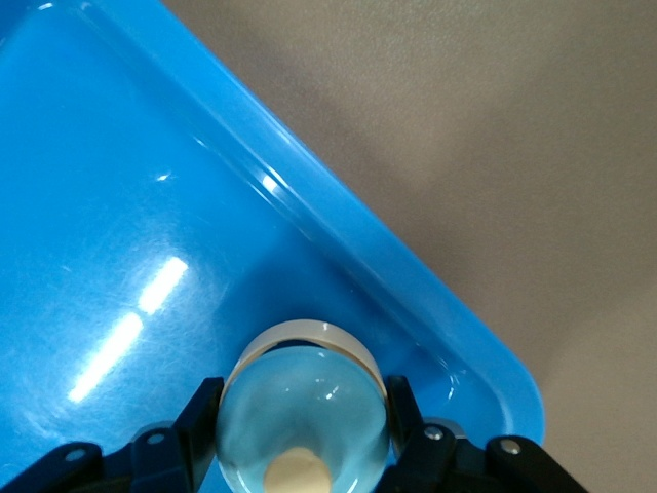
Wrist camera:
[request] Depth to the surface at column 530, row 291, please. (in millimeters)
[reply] 160 mm
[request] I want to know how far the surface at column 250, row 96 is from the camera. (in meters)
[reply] 0.116 m
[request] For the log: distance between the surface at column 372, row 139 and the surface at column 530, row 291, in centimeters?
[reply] 8.8 cm
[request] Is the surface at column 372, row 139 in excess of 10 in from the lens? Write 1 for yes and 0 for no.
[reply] 0
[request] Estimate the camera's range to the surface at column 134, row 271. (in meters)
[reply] 0.156 m
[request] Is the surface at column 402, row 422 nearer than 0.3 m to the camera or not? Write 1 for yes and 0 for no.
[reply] 1
